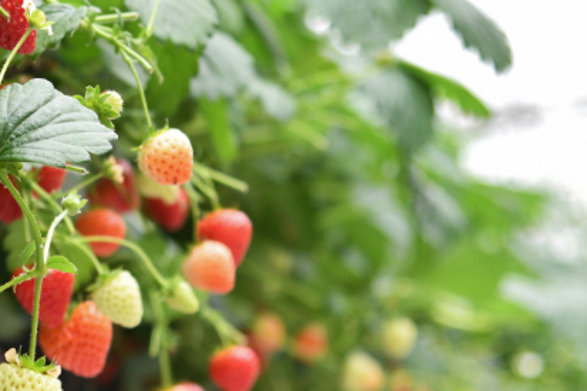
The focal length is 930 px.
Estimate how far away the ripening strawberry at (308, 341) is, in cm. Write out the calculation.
Edges: (310, 323), (310, 361)
Actual size: about 5.1 cm
Size in pixels = 361 - 323 = 38 px
Depth = focal length * actual size / size in pixels = 930 * 5.1 / 38 = 124.8 cm
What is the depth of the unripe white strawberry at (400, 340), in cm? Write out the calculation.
Edges: (397, 316), (397, 359)
Actual size: about 6.1 cm
Size in pixels = 359 - 316 = 43 px
Depth = focal length * actual size / size in pixels = 930 * 6.1 / 43 = 131.9 cm
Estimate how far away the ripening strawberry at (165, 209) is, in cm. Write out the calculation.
Edges: (142, 209), (190, 209)
Actual size: about 3.3 cm
Size in pixels = 190 - 142 = 48 px
Depth = focal length * actual size / size in pixels = 930 * 3.3 / 48 = 63.9 cm
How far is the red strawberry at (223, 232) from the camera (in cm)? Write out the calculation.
Edges: (200, 218), (248, 248)
Actual size: about 3.6 cm
Size in pixels = sqrt((248 - 200)^2 + (248 - 218)^2) = 57 px
Depth = focal length * actual size / size in pixels = 930 * 3.6 / 57 = 58.7 cm
